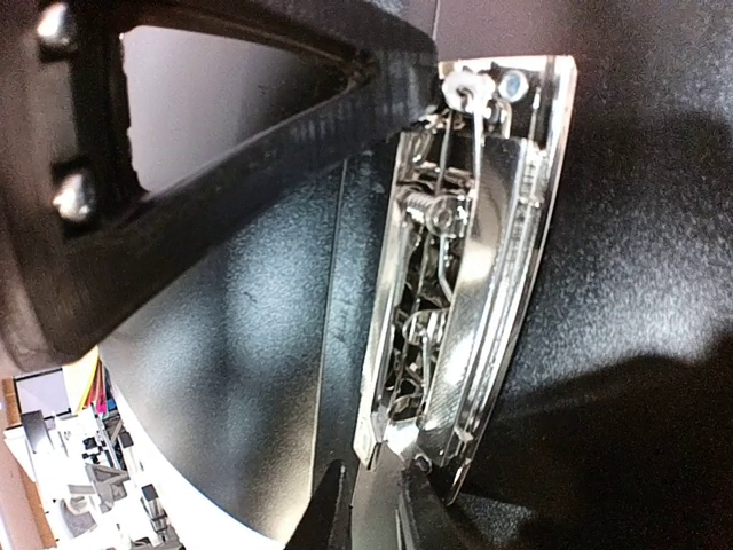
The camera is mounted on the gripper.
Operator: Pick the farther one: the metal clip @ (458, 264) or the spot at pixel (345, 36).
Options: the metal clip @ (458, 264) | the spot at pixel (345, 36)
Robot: the metal clip @ (458, 264)
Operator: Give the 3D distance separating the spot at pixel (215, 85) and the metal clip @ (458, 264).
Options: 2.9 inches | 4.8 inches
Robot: 4.8 inches
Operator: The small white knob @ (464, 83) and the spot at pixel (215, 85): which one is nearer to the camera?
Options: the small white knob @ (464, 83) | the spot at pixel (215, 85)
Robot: the small white knob @ (464, 83)
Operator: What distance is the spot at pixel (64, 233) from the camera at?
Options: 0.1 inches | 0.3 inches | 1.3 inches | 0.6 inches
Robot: 1.3 inches
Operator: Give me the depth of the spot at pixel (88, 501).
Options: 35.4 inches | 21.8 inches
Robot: 35.4 inches
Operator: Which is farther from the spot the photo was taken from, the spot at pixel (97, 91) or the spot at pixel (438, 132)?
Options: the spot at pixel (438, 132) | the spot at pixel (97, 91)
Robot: the spot at pixel (438, 132)
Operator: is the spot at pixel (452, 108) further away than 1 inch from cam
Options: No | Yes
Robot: Yes
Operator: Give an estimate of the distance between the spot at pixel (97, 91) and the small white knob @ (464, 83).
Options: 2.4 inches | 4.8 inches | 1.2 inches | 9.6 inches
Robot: 2.4 inches
